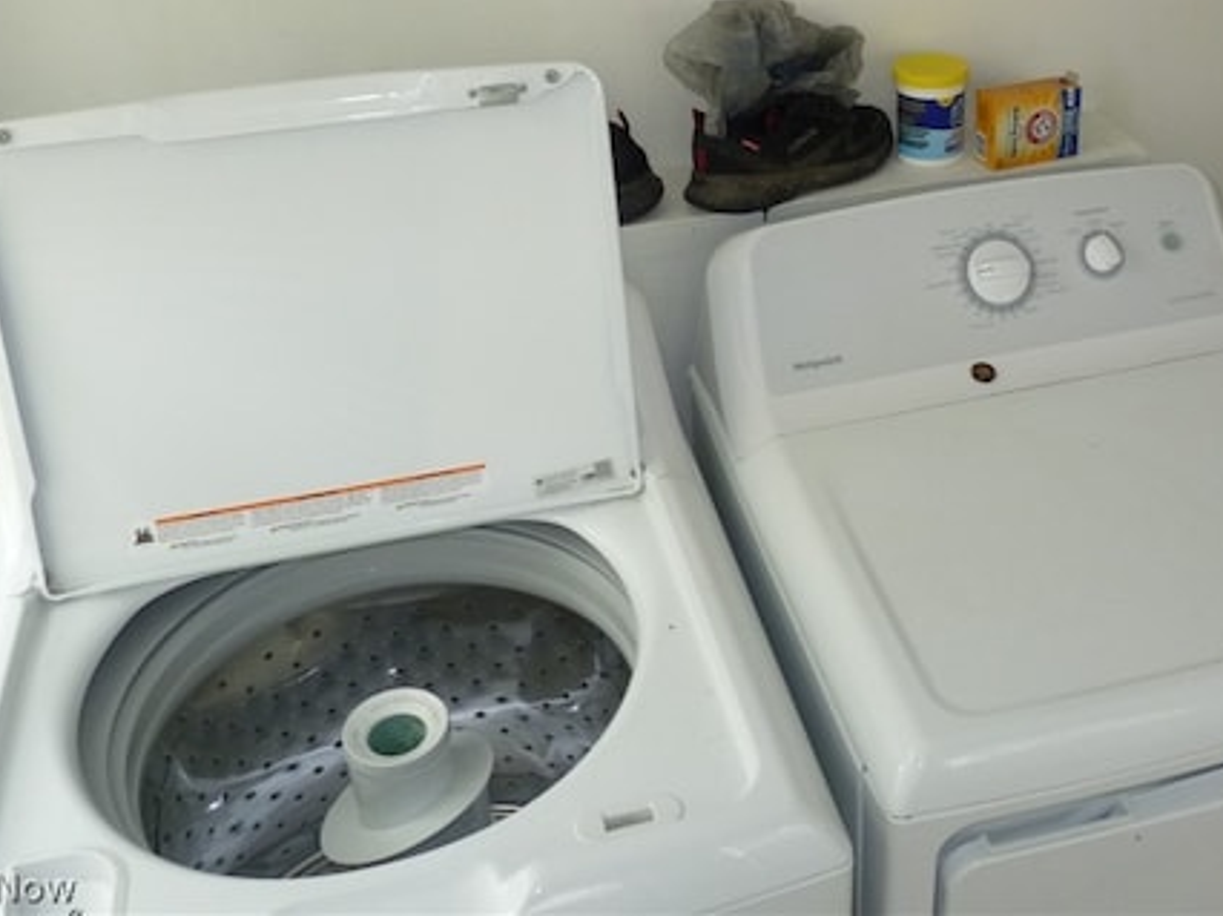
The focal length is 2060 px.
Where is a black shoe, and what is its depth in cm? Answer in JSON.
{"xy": [785, 150], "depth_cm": 217.0}
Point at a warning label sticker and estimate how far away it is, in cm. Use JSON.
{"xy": [314, 506], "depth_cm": 180.1}
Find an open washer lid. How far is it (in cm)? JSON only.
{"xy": [300, 317], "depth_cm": 175.4}
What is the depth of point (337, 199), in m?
1.735
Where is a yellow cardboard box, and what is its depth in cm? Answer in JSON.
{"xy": [1029, 122], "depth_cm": 221.9}
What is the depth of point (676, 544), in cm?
179.9
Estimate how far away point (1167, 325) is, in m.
2.079
